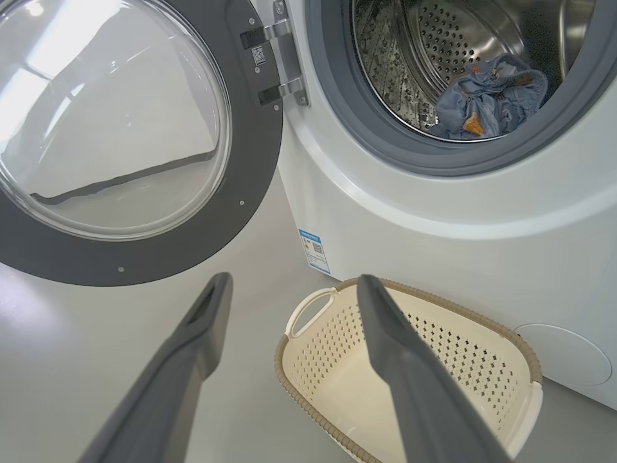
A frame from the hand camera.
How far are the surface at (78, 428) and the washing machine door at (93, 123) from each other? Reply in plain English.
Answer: The distance of the surface at (78, 428) from the washing machine door at (93, 123) is about 54.0 cm.
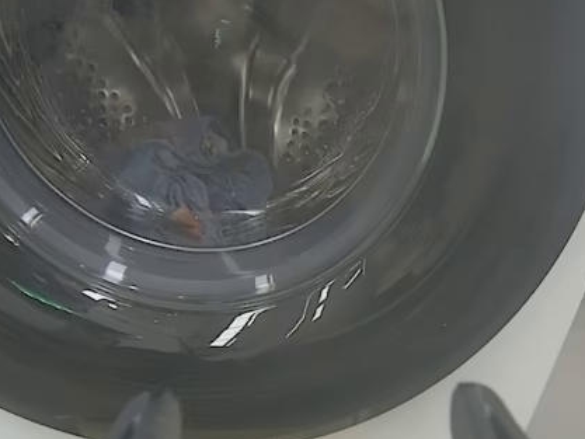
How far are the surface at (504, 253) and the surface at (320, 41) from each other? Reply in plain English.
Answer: The distance of the surface at (504, 253) from the surface at (320, 41) is about 16.9 cm.
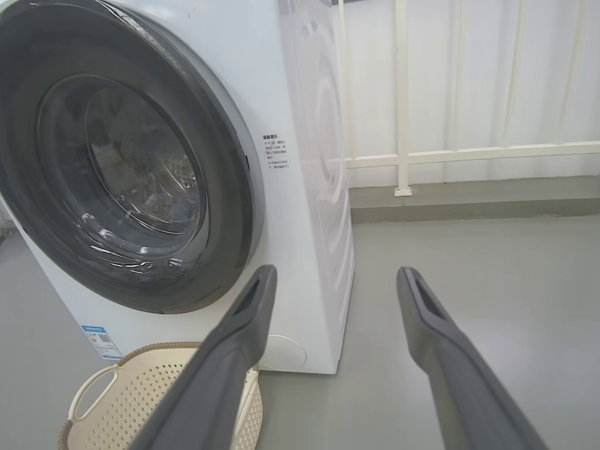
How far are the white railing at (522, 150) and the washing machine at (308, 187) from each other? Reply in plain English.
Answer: The distance of the white railing at (522, 150) from the washing machine at (308, 187) is about 107.8 cm.
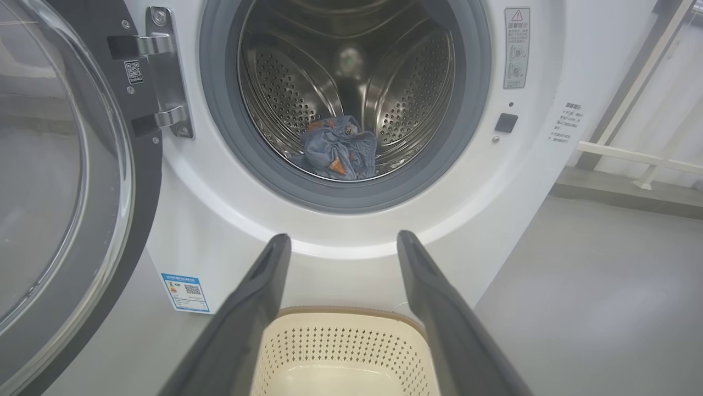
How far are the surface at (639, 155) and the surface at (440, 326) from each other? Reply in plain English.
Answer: The distance of the surface at (639, 155) from the surface at (440, 326) is about 187.3 cm.
